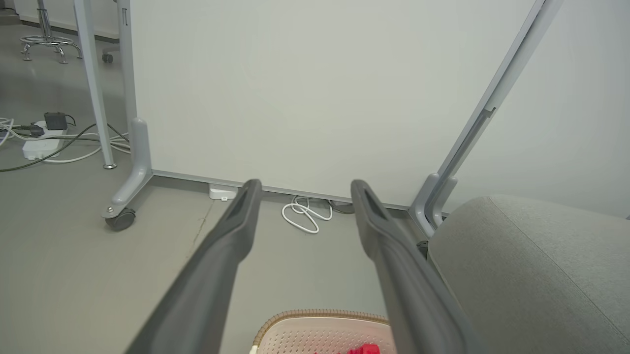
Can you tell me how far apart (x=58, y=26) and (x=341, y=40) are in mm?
2790

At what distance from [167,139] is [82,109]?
2.682 feet

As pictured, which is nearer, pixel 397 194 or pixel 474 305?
pixel 474 305

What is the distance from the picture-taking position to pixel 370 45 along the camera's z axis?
0.616 metres

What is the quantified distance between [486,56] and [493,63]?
3.4 centimetres

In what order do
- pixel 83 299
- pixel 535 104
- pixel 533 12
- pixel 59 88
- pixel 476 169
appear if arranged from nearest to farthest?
pixel 83 299
pixel 533 12
pixel 535 104
pixel 476 169
pixel 59 88

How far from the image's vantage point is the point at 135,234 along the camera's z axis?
0.629m

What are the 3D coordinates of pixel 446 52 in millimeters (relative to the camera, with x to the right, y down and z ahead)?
(356, -316, 639)

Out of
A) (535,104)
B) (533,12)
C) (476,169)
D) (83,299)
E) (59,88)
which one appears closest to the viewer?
(83,299)

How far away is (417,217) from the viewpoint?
904 millimetres

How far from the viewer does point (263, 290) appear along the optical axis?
1.942 ft

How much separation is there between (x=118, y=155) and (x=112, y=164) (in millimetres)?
74

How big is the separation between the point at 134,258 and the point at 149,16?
1.902 ft

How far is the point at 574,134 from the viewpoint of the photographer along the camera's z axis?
81.0 cm

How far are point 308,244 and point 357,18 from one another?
0.642m

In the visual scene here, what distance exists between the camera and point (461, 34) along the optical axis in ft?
2.030

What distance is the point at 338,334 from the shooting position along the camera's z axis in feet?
1.465

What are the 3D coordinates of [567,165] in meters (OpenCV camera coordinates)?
(0.977, -0.014, 0.886)

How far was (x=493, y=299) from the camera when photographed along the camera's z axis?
46.1 cm

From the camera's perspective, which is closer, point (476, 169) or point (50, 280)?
point (50, 280)

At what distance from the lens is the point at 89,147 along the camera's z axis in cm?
88.2

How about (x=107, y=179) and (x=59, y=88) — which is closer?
(x=107, y=179)

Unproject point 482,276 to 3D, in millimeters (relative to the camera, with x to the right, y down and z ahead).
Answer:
(355, 228, 498)
